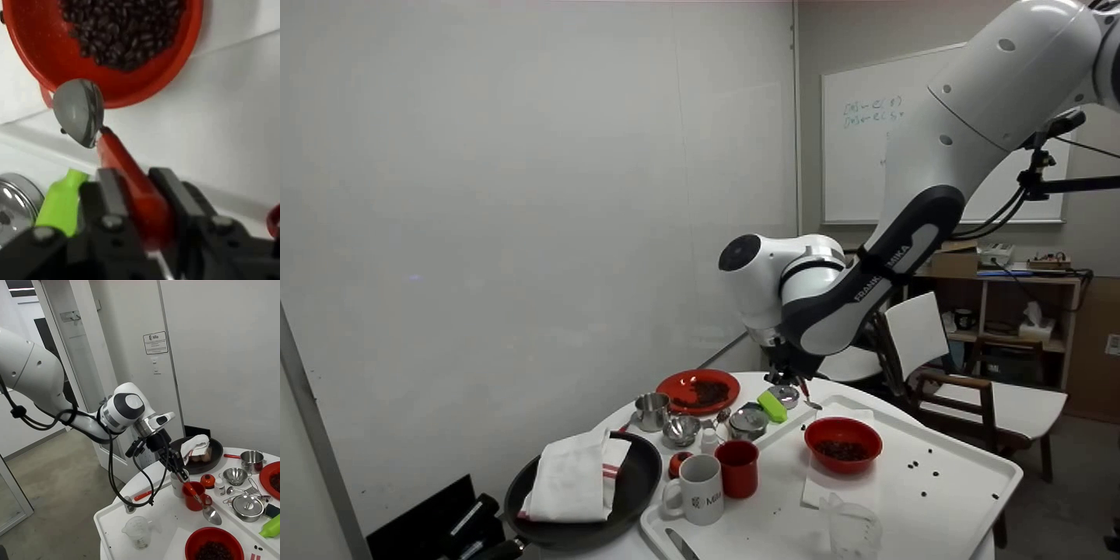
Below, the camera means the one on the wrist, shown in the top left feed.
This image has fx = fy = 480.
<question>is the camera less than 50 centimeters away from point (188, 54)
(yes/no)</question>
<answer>Yes</answer>
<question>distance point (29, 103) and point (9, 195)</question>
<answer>Roughly 10.8 centimeters</answer>
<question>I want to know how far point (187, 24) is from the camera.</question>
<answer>Roughly 33.9 centimeters</answer>
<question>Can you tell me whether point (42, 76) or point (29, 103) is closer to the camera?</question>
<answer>Point (42, 76)</answer>
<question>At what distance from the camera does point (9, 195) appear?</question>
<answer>Roughly 49.8 centimeters</answer>
